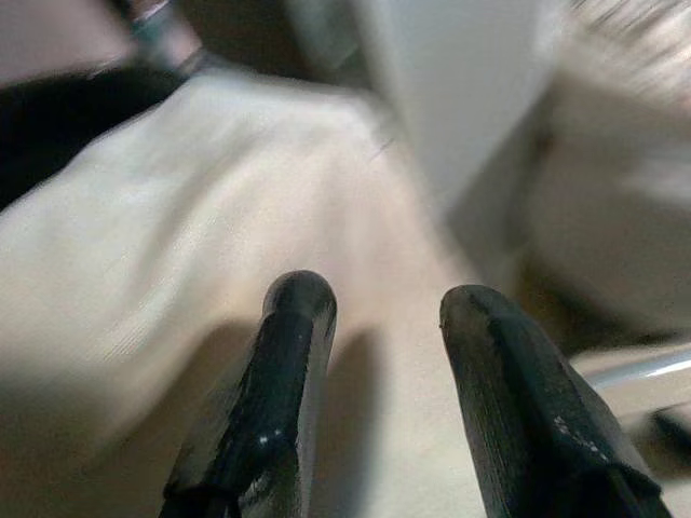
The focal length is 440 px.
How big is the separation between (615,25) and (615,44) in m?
0.022

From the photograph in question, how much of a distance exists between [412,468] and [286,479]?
0.193 feet

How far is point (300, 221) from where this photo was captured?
0.142m

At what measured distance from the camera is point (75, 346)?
0.305 feet

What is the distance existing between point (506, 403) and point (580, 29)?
441mm

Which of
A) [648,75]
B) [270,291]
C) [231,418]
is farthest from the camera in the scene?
[648,75]

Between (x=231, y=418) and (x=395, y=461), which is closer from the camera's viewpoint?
(x=231, y=418)

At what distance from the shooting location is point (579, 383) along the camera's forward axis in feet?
0.214

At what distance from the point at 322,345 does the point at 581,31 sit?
438 millimetres

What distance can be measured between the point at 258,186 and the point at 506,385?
10.0 cm

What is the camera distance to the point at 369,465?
10.9 cm

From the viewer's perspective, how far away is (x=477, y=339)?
0.080 meters

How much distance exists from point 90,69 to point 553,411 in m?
0.242

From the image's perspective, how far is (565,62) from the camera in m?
0.403

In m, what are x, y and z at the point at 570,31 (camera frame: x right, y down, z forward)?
(0.201, -0.208, 0.398)

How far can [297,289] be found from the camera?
0.087m

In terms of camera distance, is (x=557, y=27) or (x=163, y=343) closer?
(x=163, y=343)

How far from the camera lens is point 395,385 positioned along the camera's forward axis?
12.3 cm

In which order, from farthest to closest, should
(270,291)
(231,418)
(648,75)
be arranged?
(648,75) > (270,291) > (231,418)

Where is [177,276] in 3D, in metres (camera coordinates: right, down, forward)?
(-0.043, 0.004, 0.111)

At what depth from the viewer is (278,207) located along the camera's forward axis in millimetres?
139

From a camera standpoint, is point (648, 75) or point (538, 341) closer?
point (538, 341)

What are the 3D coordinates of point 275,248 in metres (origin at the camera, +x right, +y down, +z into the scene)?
(-0.022, -0.003, 0.132)
